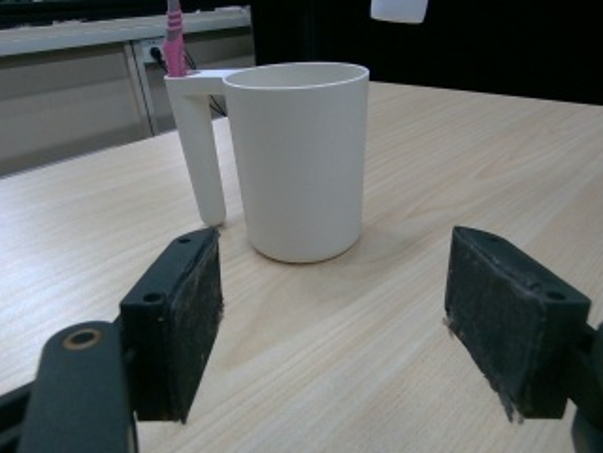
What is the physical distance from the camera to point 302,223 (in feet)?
0.715

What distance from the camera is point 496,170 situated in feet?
1.077

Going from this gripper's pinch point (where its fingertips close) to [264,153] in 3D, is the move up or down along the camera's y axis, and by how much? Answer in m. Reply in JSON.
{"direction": "up", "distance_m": 0.043}

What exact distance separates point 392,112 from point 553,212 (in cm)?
27.7

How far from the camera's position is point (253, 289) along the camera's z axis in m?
0.217

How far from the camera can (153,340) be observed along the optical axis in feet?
0.218

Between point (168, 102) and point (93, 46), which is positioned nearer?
point (93, 46)

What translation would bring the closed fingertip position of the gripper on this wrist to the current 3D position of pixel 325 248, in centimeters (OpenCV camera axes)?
(0.3, 0.4, 11.3)

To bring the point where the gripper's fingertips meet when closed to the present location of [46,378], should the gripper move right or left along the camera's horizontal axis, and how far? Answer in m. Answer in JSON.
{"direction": "left", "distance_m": 0.045}

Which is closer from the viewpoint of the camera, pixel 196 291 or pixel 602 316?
pixel 196 291

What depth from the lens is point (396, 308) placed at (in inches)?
7.74

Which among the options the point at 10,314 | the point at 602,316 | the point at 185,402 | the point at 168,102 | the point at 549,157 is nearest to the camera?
the point at 185,402

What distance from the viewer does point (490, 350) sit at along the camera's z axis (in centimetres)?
8.4

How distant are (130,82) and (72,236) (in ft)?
5.009

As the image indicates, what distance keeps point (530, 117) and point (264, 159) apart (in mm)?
368

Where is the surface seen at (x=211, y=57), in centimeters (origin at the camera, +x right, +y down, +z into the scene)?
(-38.6, -72.8, 176.4)

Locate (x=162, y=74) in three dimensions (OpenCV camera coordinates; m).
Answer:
(-0.562, -0.616, 1.659)

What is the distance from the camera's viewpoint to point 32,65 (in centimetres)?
139.4

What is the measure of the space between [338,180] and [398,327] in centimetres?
7.8

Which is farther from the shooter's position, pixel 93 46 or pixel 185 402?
pixel 93 46

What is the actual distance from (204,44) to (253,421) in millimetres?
1827

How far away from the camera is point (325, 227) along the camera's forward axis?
0.725 feet

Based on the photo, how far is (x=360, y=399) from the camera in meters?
0.154

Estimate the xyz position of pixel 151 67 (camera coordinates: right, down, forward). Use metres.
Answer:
(-0.594, -0.631, 1.619)

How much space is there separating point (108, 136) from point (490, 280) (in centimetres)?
178.3

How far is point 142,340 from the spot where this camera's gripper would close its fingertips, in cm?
6.0

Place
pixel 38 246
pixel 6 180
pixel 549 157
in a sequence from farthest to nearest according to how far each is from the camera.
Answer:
pixel 6 180, pixel 549 157, pixel 38 246
